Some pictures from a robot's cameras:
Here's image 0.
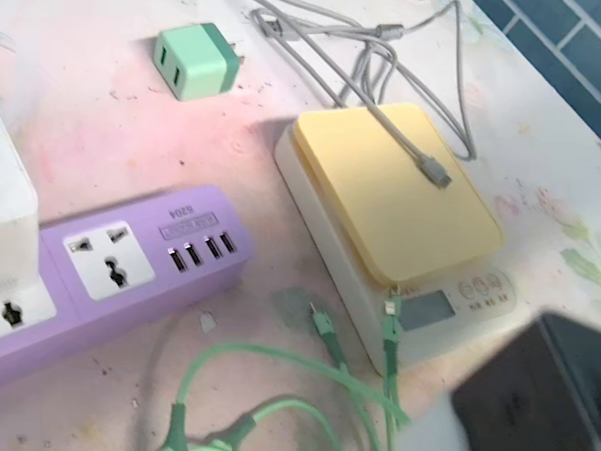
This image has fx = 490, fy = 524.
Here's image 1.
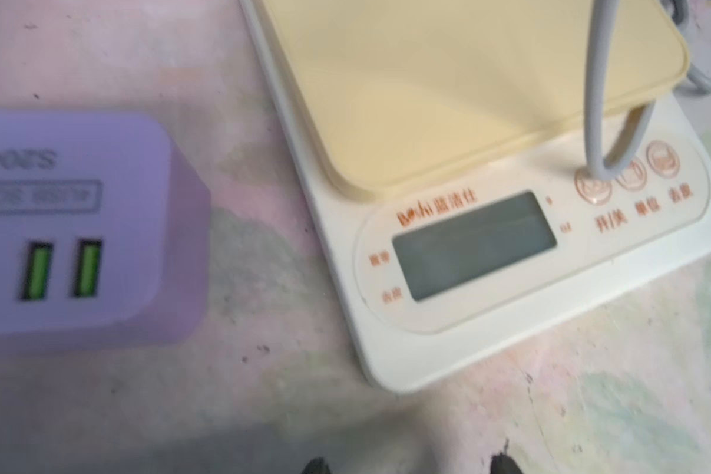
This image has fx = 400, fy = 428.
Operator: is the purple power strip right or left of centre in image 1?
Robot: left
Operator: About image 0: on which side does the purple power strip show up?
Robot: left
